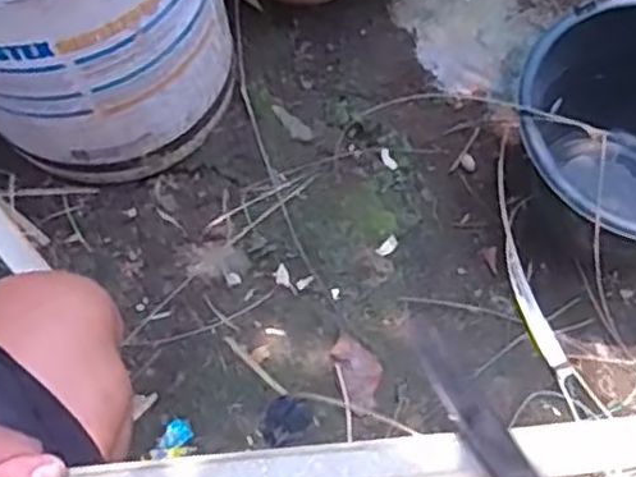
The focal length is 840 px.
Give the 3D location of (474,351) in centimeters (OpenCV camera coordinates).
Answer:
(17.3, 12.5, 91.3)

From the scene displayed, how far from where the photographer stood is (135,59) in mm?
783

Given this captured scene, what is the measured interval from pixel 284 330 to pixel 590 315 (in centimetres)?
35.0

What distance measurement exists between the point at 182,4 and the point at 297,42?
0.835 ft

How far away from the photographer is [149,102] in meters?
0.84

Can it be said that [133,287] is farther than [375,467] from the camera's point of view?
Yes

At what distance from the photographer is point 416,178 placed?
99.3 cm

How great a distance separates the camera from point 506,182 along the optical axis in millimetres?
1016

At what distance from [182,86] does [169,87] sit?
0.69 inches

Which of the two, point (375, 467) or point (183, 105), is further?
point (183, 105)

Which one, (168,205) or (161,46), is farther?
(168,205)

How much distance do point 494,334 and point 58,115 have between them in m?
0.50

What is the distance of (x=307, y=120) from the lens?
0.99m

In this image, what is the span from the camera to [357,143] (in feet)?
3.24

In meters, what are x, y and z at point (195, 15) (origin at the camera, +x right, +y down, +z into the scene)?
(-0.112, -0.207, 0.821)

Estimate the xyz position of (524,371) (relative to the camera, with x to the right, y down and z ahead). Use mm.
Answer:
(227, 146, 901)

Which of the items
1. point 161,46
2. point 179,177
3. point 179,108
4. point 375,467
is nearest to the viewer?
point 375,467

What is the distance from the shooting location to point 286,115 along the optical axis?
986mm

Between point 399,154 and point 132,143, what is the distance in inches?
11.93

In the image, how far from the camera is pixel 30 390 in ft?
2.00

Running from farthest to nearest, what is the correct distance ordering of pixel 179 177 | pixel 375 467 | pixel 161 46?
pixel 179 177, pixel 161 46, pixel 375 467

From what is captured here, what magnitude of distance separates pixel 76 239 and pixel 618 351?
2.007ft

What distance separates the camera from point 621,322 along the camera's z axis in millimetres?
933
